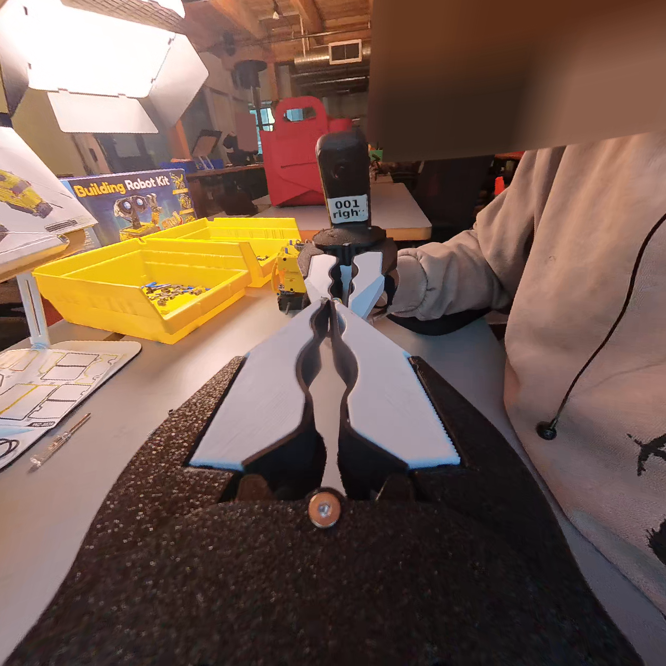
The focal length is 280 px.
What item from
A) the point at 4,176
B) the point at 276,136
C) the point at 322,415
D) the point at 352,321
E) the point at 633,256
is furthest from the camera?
the point at 276,136

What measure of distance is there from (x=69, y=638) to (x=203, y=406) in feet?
0.15

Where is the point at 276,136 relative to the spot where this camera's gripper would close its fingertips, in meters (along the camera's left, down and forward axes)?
(0.197, -0.678, 0.830)

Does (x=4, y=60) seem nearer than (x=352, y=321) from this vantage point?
No

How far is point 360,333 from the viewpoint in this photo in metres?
0.11

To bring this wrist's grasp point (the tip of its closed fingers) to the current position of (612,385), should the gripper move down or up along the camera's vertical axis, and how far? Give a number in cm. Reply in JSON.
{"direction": "down", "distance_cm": 4.8}

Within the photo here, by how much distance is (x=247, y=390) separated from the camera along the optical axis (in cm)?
8.3

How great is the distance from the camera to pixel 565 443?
0.21 meters

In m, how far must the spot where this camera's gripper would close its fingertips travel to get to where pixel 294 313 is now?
0.35

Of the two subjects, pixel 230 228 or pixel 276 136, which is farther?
pixel 276 136

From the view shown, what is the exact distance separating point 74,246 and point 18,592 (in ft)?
1.24

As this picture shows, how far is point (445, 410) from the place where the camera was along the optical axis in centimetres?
7.7

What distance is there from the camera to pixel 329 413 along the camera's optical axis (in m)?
0.30

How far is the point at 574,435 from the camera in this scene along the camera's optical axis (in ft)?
0.65

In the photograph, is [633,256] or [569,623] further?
[633,256]

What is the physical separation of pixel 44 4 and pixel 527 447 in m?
0.79

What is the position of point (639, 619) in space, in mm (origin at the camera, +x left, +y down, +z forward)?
(-174, 163, 159)

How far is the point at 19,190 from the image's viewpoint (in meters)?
0.33

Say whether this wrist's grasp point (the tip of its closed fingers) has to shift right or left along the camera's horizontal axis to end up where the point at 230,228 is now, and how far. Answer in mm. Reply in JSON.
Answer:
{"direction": "left", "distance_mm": 282}

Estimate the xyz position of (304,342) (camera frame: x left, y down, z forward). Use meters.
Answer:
(0.010, 0.004, 0.103)

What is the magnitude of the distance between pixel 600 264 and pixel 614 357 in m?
0.06

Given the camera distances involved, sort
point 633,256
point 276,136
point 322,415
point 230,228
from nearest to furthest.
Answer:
1. point 633,256
2. point 322,415
3. point 230,228
4. point 276,136

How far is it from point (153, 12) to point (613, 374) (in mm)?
700

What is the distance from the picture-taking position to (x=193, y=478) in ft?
0.20

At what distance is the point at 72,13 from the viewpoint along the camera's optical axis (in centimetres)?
39.6

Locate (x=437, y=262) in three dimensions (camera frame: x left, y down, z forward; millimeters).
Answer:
(-139, -93, 370)

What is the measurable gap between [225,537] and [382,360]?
0.211 ft
